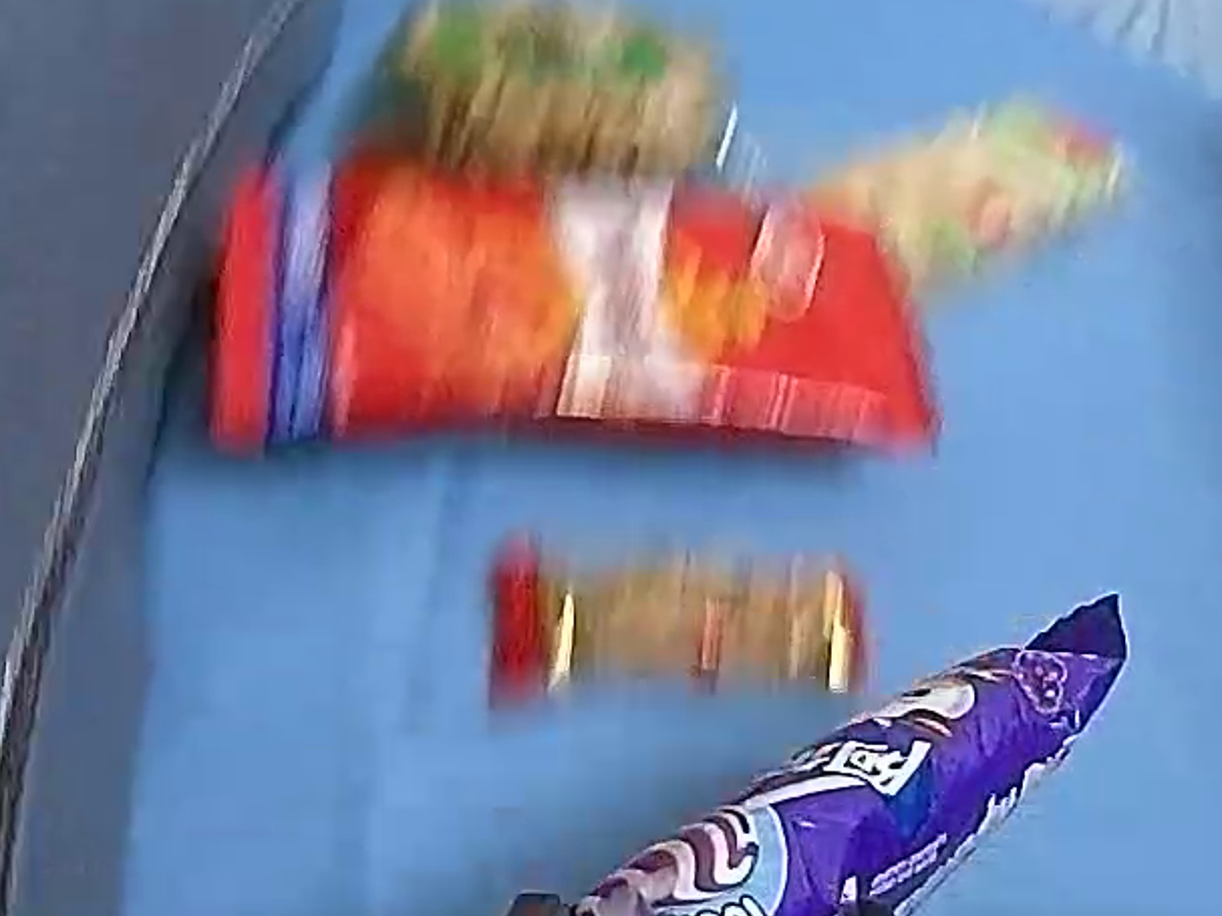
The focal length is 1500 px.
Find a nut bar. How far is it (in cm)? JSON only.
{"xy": [552, 77], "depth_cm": 33.3}
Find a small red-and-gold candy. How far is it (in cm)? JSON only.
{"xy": [683, 621], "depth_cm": 26.1}
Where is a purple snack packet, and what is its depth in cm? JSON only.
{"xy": [854, 842], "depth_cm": 15.3}
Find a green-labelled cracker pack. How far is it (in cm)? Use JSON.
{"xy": [975, 188], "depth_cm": 35.4}
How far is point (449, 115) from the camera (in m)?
0.325
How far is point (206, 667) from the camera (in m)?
0.245
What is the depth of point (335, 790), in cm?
23.3
